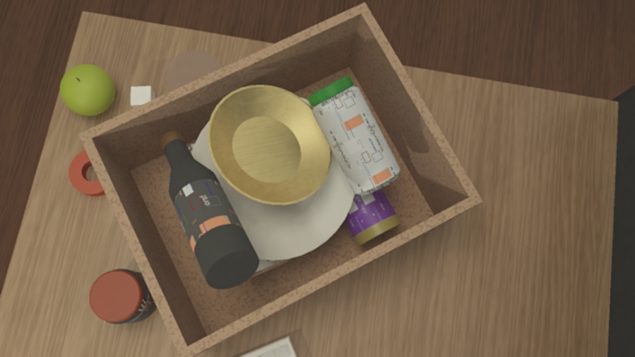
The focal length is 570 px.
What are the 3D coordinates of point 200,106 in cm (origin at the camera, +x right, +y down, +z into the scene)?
(-15.7, -9.7, 76.5)

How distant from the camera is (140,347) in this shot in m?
0.801

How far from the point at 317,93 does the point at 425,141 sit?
15.8 cm

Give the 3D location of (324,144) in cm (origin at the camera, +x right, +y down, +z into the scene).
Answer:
(0.9, -4.5, 75.0)

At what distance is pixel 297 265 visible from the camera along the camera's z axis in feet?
2.730

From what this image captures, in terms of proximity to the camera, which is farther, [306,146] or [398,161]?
[398,161]

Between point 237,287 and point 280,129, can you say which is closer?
point 280,129

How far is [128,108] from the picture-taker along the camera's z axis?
0.879m

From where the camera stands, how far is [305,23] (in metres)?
1.673

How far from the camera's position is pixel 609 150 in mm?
895

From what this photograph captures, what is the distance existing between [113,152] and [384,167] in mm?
362

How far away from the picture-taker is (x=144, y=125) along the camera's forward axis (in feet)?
2.406

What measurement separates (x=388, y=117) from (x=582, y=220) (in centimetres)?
33.7

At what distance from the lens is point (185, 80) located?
2.916 ft

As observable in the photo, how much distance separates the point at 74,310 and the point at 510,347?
627mm

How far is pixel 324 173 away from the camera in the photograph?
0.730 meters

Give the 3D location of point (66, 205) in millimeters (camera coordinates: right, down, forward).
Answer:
(-371, 39, 841)

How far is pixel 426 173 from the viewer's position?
799mm

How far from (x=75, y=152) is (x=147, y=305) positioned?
0.271 m

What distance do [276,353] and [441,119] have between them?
434 mm
